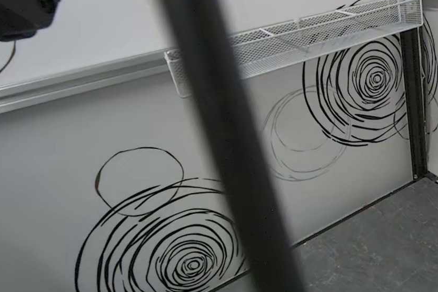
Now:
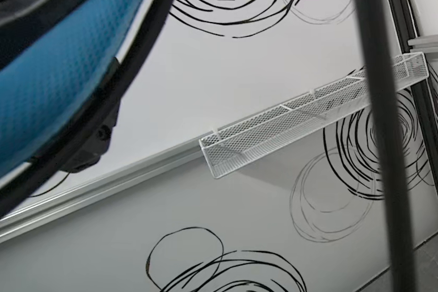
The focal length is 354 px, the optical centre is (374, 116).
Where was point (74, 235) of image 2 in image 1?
[10, 138]
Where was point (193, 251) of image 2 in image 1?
[149, 172]
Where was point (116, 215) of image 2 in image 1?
[62, 123]
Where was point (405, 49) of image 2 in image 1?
out of view
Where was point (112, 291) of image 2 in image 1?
[55, 203]
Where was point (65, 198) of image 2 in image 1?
out of view
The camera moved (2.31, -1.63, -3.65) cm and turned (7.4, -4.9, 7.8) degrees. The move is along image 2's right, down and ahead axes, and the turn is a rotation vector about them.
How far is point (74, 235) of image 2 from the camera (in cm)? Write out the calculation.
In image 1: (10, 138)
Lens distortion: small, but non-square pixels can throw off triangulation
Depth ≈ 55.8 cm
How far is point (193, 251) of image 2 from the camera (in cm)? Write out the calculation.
In image 1: (149, 172)
Lens distortion: small, but non-square pixels can throw off triangulation
Depth ≈ 64.6 cm
